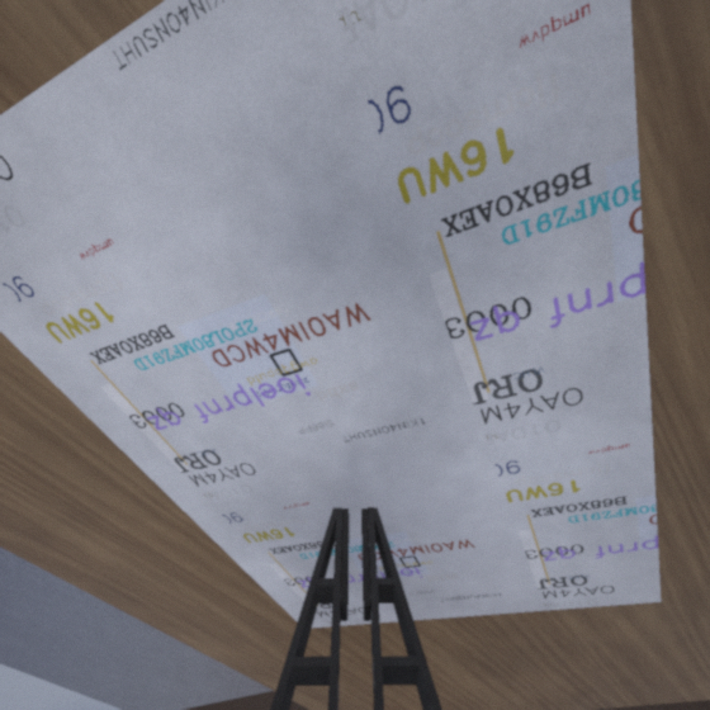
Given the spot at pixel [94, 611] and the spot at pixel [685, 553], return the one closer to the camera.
The spot at pixel [685, 553]
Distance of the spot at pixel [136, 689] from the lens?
Around 15.6 inches
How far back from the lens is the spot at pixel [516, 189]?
Around 4.1 inches
